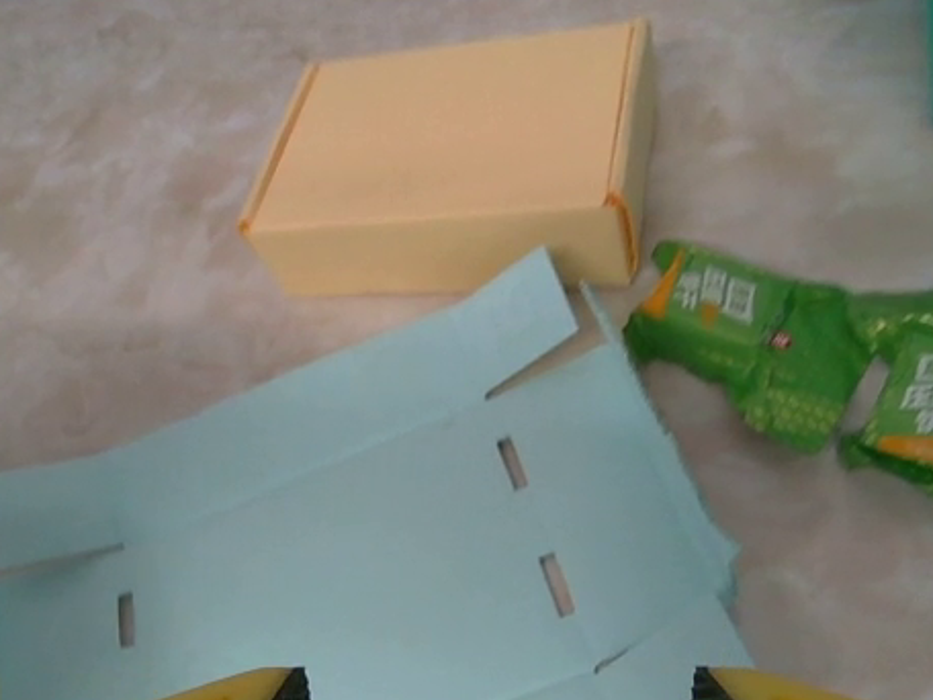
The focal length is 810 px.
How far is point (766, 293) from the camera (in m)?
0.263
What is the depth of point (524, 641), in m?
0.242
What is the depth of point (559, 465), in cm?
27.0
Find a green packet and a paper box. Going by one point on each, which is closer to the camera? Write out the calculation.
Green packet: pixel (768, 334), depth ≈ 25.6 cm
Paper box: pixel (418, 170), depth ≈ 30.3 cm
Compare the depths: 25.6 < 30.3
Closer: green packet
